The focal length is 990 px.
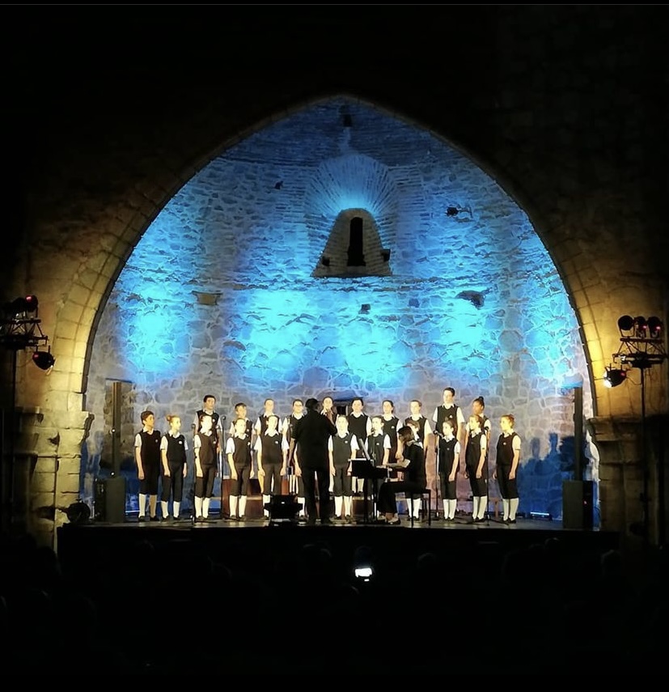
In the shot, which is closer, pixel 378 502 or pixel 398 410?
pixel 378 502

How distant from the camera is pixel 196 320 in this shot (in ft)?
51.5

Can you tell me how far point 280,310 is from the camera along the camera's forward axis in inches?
632

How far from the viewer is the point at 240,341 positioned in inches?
625

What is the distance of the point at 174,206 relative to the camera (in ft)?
50.2

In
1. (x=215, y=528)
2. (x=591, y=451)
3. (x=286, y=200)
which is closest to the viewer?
(x=215, y=528)

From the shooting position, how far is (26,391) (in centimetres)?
1131

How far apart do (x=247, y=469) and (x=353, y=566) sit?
533 centimetres

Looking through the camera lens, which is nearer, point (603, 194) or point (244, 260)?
point (603, 194)

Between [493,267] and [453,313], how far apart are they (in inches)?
38.4

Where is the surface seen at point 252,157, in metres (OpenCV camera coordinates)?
(-1.30, -2.99, 15.66)

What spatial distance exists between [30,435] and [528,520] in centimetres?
636

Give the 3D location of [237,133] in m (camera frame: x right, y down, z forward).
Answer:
(-1.15, -2.51, 11.70)

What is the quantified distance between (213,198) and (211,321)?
1.95 metres

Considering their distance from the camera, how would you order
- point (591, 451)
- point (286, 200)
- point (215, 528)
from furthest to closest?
point (286, 200)
point (591, 451)
point (215, 528)

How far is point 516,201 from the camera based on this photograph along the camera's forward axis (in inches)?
454

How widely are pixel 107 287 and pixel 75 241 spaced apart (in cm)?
65

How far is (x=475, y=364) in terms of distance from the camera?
15414 mm

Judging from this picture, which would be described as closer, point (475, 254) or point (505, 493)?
point (505, 493)

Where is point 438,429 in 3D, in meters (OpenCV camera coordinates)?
(1.33, 1.07, 12.73)

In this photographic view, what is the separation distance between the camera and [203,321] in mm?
15742

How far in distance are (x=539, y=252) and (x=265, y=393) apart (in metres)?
4.84

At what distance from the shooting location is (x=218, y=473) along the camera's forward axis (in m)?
15.4
